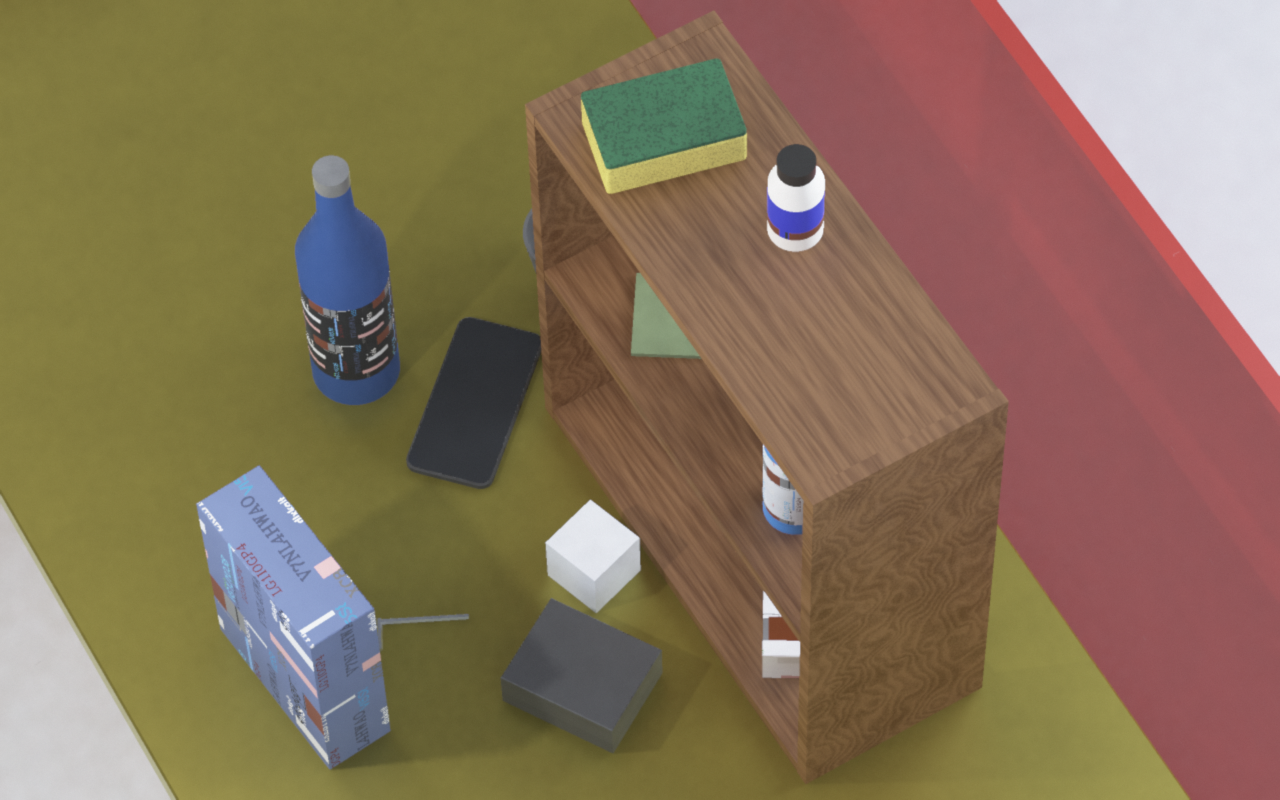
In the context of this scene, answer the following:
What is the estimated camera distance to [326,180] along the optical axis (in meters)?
3.84

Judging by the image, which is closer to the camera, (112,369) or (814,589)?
(814,589)

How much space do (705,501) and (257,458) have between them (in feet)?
1.58

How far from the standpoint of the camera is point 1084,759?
3895 millimetres

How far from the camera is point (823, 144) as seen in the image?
4723 mm

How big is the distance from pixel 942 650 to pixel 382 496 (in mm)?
519

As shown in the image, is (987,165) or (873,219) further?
(873,219)

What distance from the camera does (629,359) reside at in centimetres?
382.9

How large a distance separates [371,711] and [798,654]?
35.1cm

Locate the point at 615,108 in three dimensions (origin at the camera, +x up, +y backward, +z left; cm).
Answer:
(22.3, -364.2, 1.9)

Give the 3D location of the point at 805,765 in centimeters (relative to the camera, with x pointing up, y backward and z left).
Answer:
(-29.6, -386.0, -13.4)

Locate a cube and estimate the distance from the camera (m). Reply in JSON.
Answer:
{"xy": [593, 556], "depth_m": 3.939}

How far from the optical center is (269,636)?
12.553 feet

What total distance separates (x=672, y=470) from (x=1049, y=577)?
0.76 metres

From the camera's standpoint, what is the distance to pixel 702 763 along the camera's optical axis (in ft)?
12.79

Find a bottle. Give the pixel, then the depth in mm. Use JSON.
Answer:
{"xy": [346, 293], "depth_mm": 3934}

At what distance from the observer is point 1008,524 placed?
472.8 cm

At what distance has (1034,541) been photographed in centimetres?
467.8

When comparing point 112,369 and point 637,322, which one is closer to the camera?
point 637,322
